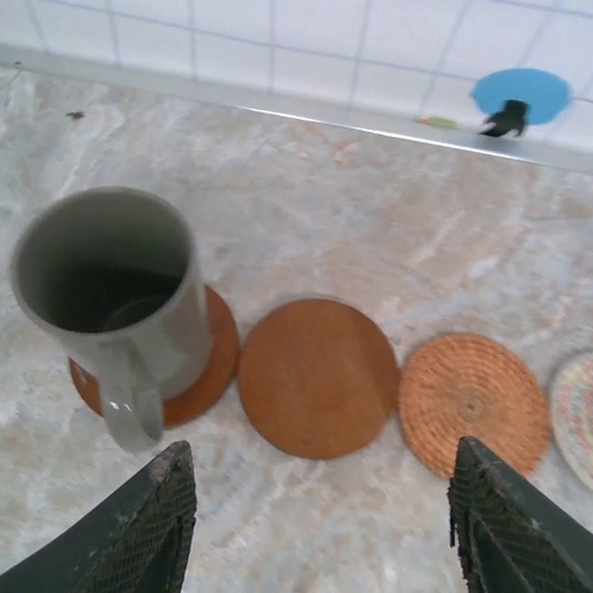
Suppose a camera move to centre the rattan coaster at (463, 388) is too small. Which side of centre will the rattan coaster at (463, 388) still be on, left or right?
right
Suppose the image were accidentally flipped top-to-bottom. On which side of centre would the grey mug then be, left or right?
left
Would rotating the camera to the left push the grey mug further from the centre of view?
no
